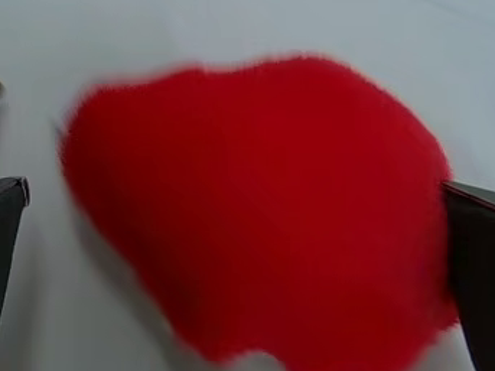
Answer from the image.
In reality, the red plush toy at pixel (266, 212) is 2.3 inches wide.
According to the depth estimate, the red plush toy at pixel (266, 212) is 3.5 inches from the camera.
